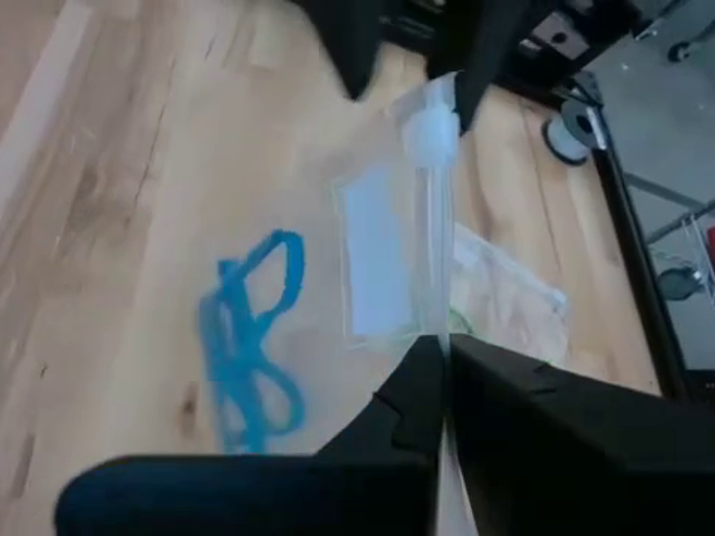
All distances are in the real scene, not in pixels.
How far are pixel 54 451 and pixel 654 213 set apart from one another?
2246mm

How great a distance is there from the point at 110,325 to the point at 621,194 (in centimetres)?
51.4

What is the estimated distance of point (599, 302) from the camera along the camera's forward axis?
0.453 meters

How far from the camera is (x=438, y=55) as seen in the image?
18.3 centimetres

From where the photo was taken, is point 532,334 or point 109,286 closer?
point 109,286

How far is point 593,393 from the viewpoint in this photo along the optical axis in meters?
0.061

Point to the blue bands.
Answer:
(249, 350)

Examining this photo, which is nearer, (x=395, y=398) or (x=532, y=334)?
(x=395, y=398)

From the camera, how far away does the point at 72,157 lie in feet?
1.030

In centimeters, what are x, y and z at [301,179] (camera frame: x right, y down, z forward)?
(-4.2, -6.8, 37.6)

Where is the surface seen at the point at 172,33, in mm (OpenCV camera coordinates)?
(-145, -185, 391)

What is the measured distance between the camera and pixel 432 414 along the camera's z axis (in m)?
0.064

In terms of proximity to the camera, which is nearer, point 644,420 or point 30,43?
point 644,420

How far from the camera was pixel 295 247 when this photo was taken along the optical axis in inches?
13.65

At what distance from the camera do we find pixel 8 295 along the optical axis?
0.266 meters

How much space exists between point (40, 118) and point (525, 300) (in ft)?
1.243

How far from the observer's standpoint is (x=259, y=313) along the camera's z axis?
1.033ft

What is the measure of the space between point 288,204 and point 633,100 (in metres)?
2.630
